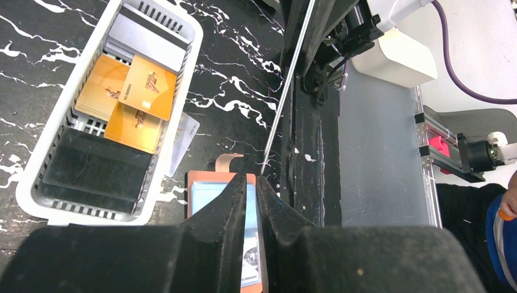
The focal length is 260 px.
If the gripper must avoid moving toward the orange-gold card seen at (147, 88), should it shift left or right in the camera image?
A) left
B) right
B
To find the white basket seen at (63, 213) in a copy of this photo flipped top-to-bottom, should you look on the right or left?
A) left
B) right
A
